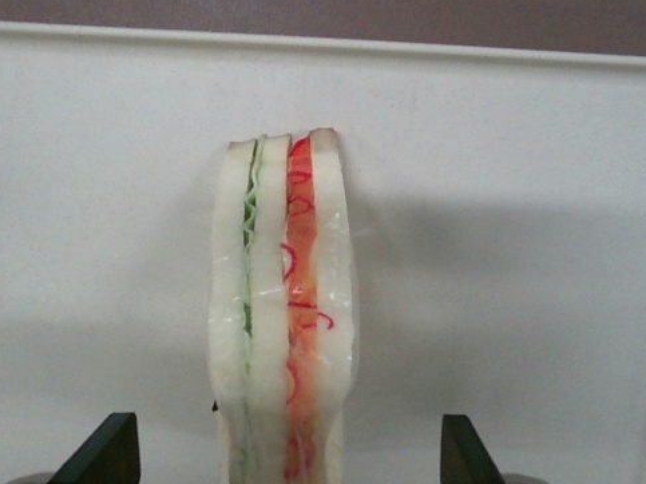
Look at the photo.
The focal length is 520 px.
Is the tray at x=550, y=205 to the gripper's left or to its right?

right

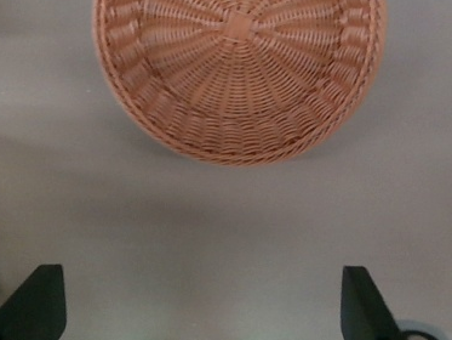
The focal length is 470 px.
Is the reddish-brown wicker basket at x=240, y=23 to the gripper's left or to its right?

right

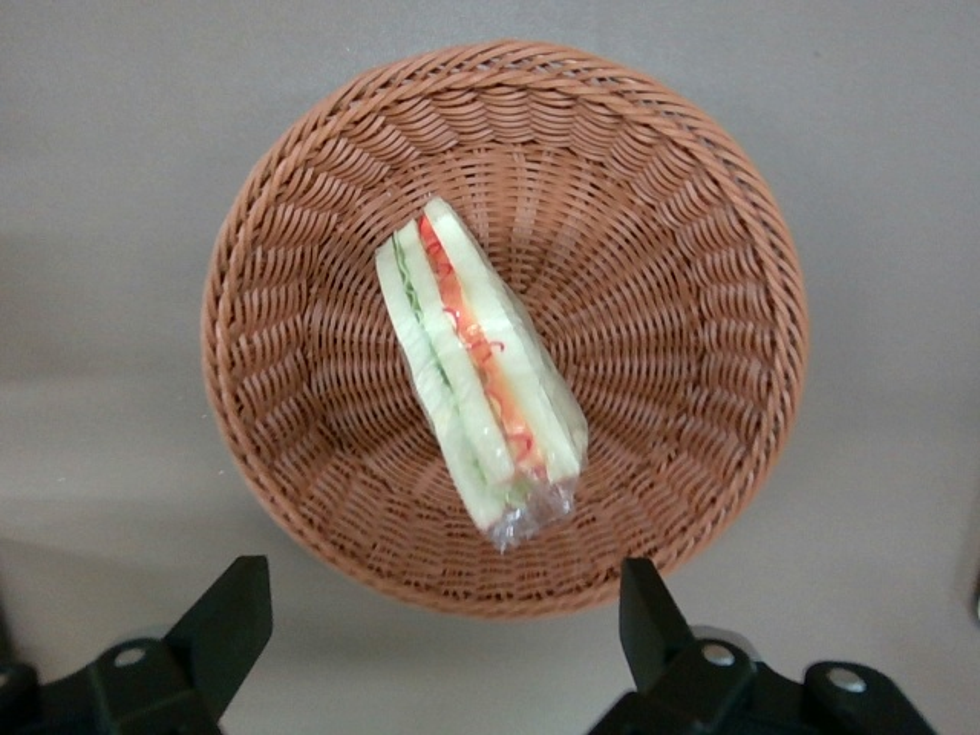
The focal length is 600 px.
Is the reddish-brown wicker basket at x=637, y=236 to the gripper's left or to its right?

right

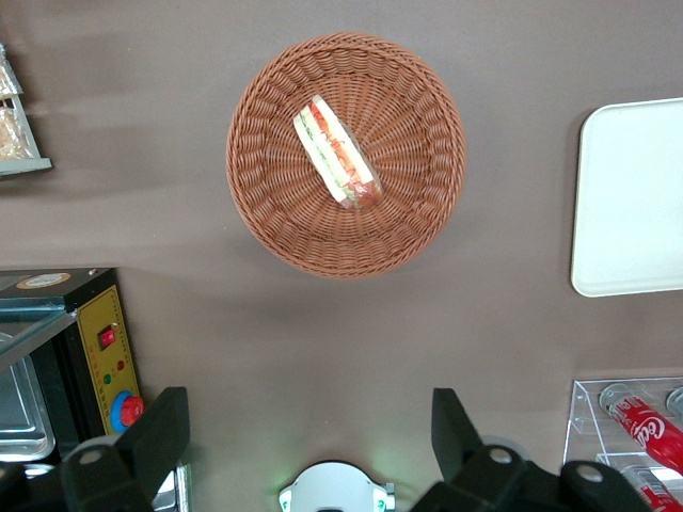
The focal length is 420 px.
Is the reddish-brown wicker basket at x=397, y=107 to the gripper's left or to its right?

right

